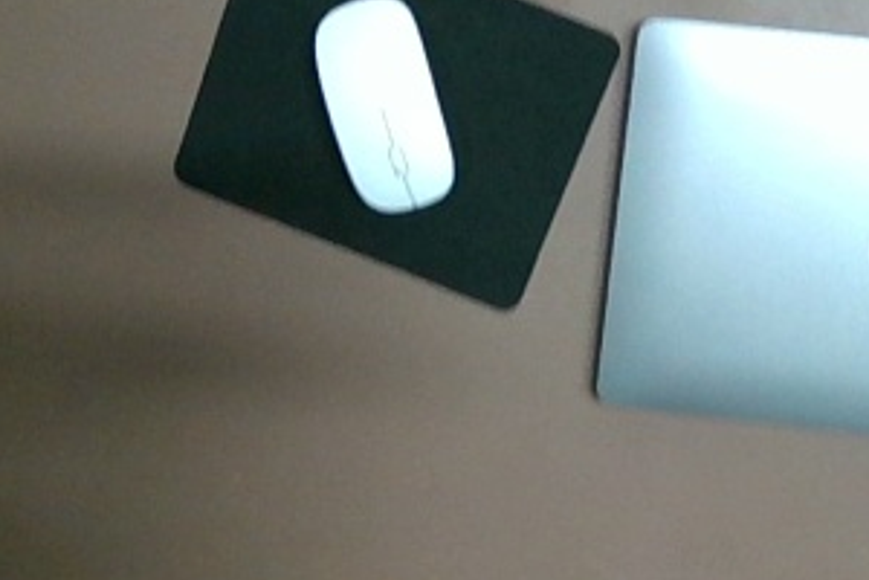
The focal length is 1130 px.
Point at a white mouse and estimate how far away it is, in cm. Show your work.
Position in the image: (369, 44)
Edge pixels: (354, 2), (413, 208)
Span in pixels = √((413 - 354)² + (208 - 2)²) = 214 px
Actual span ≈ 11.2 cm
Distance from the camera = focal length · actual span / span in pixels = 1130 · 11.2 / 214 = 59.1 cm
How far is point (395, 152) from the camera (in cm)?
59.3
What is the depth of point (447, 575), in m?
0.659
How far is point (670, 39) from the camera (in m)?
0.585
